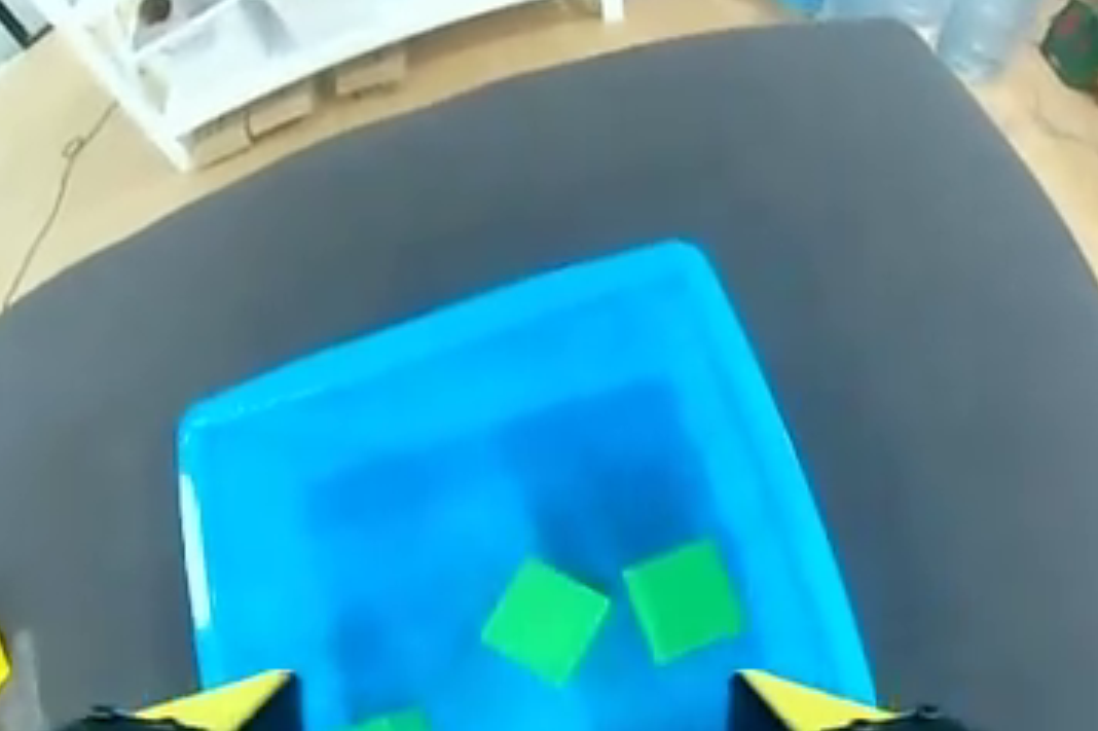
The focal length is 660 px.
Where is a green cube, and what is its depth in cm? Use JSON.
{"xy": [550, 618], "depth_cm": 18.9}
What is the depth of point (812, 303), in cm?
24.1
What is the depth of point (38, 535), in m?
0.271
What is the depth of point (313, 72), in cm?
128.0
